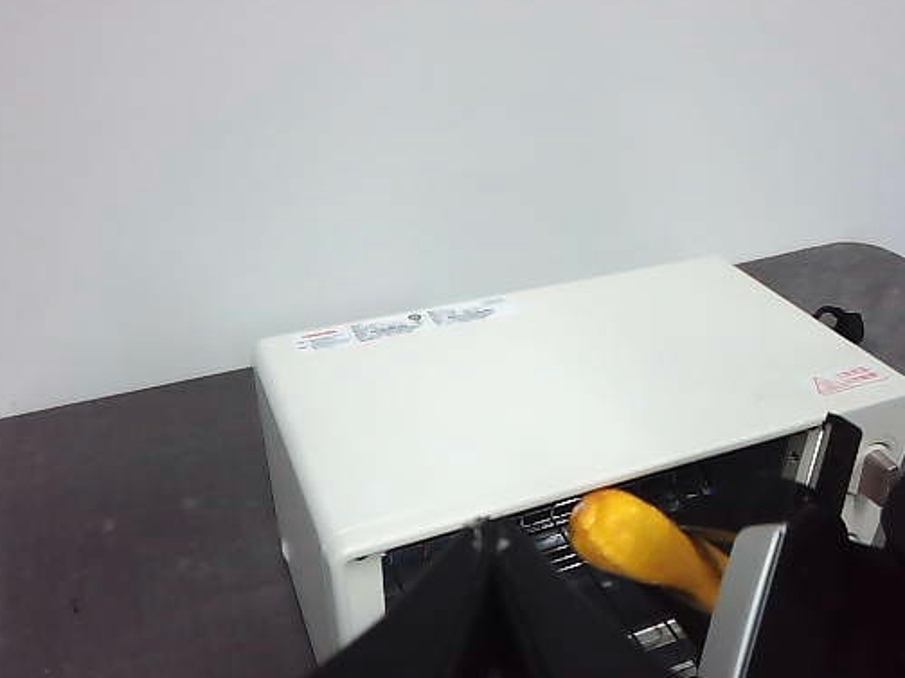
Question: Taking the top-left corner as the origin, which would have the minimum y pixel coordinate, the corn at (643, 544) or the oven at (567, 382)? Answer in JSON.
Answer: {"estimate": "the oven"}

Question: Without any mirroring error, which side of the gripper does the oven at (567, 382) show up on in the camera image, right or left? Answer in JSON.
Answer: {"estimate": "right"}

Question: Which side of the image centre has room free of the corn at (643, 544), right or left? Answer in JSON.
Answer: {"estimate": "left"}

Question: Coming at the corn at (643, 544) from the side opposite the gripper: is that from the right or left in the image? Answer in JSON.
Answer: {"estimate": "right"}

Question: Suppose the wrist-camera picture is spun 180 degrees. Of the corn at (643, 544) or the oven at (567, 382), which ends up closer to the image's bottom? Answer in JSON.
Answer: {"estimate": "the oven"}

